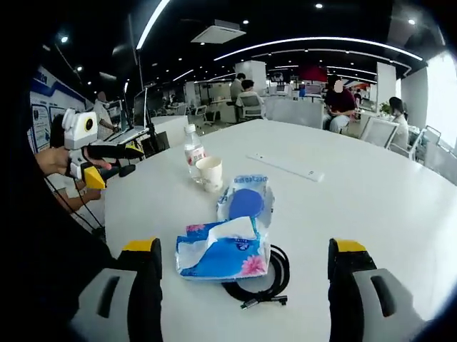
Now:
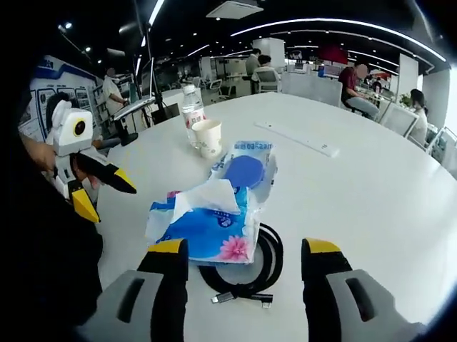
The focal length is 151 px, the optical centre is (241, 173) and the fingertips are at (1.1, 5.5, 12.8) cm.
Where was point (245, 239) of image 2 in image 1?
[260, 257]
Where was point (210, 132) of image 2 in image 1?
[213, 170]
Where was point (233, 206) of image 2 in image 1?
[250, 233]
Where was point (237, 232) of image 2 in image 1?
[253, 252]
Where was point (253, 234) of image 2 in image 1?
[265, 253]
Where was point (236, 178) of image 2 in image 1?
[241, 209]
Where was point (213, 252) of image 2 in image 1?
[236, 270]
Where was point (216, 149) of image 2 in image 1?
[219, 184]
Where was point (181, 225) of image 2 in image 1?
[208, 253]
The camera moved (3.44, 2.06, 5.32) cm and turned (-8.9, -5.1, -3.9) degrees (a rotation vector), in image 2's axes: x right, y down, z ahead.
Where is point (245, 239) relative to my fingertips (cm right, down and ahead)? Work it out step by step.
Match in image 1: (260, 257)
Lens distortion: too large to triangulate
Estimated depth ~ 15.9 cm
Right of the camera ~ 0.4 cm
Down from the camera ~ 7.5 cm
From the fingertips = (right, down, depth) - fingertips = (0.4, 7.5, 15.9) - (1.1, 5.5, 12.8) = (-0.7, 2.0, 3.1) cm
Would closing now pinch that exact spot? no
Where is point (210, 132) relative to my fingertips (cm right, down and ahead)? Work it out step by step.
Match in image 1: (213, 170)
Lens distortion: too large to triangulate
Estimated depth ~ 31.6 cm
Right of the camera ~ -6.9 cm
Down from the camera ~ -8.9 cm
From the fingertips = (right, down, depth) - fingertips = (-6.9, -8.9, 31.6) - (1.1, 5.5, 12.8) = (-8.0, -14.4, 18.8) cm
Would closing now pinch that exact spot? no
